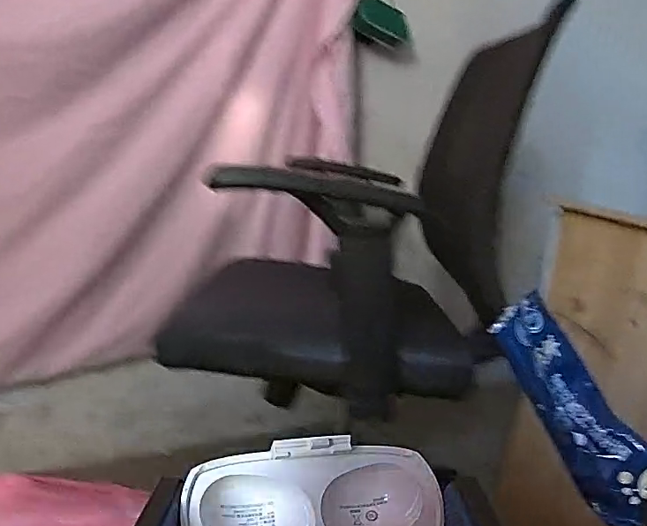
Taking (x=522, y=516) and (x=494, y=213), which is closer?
(x=494, y=213)

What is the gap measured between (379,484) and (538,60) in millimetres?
598

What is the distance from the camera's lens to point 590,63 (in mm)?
1756

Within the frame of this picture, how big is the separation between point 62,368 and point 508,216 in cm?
133.9

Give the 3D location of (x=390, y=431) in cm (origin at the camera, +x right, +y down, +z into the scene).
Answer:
(18.2, 44.7, 139.5)

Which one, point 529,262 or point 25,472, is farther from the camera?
point 529,262

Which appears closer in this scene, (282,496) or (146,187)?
(282,496)

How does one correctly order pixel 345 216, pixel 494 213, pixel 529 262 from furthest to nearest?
pixel 529 262 → pixel 494 213 → pixel 345 216

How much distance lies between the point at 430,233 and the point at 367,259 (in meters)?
0.40

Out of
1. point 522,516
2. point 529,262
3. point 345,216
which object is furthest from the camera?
point 529,262

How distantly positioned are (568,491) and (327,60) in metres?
0.96

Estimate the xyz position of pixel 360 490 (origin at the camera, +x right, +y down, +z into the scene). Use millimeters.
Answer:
(7, 44, 99)

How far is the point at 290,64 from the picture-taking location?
112.9cm

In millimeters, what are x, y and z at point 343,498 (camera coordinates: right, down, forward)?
(4, 45, 98)

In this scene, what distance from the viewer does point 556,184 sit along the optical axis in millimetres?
1747

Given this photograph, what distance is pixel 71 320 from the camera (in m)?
1.00

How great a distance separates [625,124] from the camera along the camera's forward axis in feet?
6.38

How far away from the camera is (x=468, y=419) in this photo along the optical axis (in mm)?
1504

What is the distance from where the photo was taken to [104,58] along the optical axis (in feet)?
3.12

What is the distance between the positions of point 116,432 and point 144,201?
539mm

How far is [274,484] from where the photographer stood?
97 mm

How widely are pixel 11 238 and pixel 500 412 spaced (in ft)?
4.60

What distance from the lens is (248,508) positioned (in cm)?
9.4
